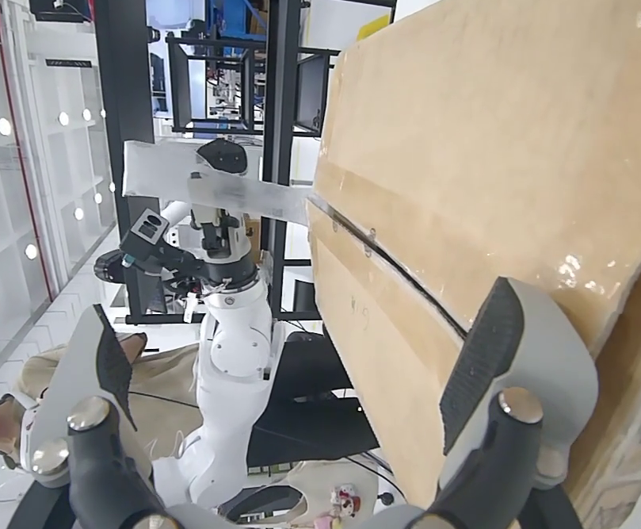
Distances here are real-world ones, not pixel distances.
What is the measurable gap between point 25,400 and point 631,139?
1202mm

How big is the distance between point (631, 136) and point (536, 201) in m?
0.026

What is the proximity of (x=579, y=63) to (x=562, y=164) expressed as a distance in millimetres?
24

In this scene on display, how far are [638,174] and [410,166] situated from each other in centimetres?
10.0

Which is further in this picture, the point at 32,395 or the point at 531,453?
the point at 32,395

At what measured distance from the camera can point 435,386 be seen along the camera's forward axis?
150mm

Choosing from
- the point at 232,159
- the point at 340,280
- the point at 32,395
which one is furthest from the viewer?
the point at 32,395

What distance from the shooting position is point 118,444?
69 mm

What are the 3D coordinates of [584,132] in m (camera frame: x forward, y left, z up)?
(0.087, -0.059, 0.029)

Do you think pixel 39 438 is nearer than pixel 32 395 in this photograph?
Yes

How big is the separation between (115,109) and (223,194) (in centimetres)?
46.3

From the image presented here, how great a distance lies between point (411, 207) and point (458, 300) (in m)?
0.049

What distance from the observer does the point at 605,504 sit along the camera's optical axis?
4.37 inches

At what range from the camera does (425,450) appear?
15.6 centimetres

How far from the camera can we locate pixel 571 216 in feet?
0.292

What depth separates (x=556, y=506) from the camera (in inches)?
2.82

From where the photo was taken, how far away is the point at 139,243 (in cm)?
41.9

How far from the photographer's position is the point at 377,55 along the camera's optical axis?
207mm

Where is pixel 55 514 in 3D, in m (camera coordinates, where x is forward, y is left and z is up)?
(0.066, 0.048, -0.046)

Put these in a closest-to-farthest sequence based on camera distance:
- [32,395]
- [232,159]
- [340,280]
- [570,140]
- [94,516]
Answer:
[94,516] → [570,140] → [340,280] → [232,159] → [32,395]

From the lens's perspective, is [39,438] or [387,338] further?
[387,338]

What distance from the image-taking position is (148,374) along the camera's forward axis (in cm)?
98.3

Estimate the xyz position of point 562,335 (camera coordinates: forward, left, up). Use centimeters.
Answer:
(7.7, -4.8, -1.5)
